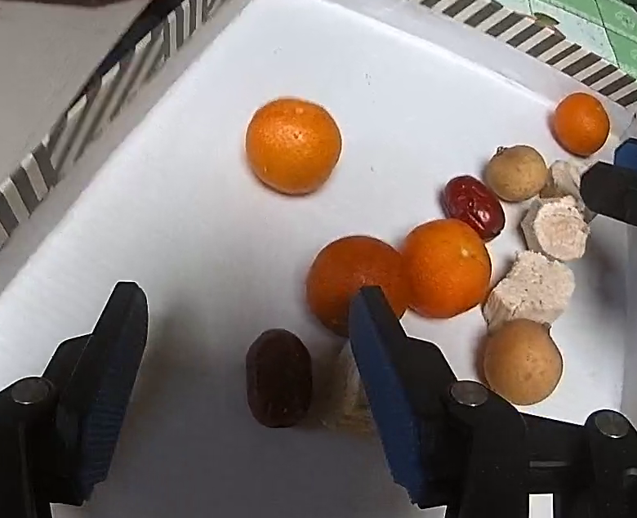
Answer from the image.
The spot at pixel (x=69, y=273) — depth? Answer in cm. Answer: 15.0
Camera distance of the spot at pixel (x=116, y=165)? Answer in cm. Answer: 17.2
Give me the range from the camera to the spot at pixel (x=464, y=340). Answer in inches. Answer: 6.7
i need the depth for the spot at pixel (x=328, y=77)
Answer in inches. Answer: 8.6
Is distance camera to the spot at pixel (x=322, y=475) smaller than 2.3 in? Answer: No
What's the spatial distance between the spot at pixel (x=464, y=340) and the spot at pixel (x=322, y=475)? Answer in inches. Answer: 2.6
